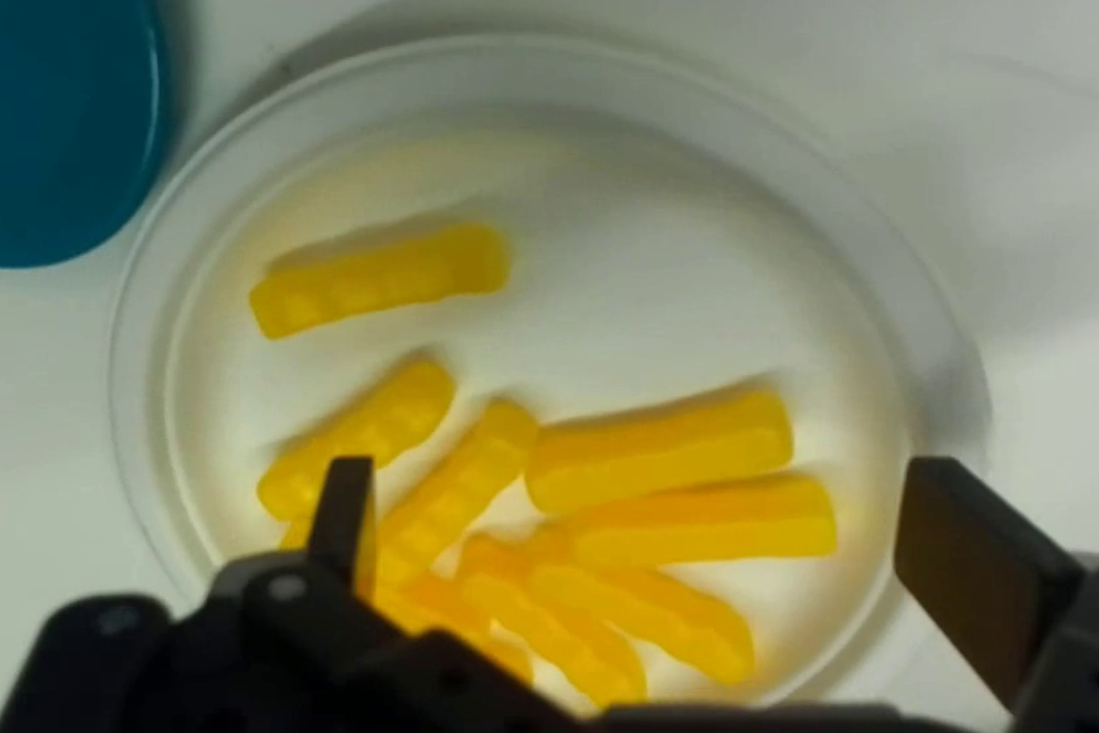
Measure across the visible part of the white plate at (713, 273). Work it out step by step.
True size ≈ 17.2 cm
Opposite edges: (132, 260), (977, 450)
Apparent size = √((977 − 132)² + (450 − 260)²) = 866 px
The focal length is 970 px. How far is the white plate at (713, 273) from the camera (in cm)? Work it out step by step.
Depth = focal length × true size ÷ apparent size = 970 × 17.2 ÷ 866 = 19.3 cm
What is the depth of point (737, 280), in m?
0.18
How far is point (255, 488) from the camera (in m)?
0.23
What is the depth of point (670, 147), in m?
0.17
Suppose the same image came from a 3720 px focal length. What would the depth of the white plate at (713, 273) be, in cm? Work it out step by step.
Depth = focal length × true size ÷ apparent size = 3720 × 17.2 ÷ 866 = 73.9 cm
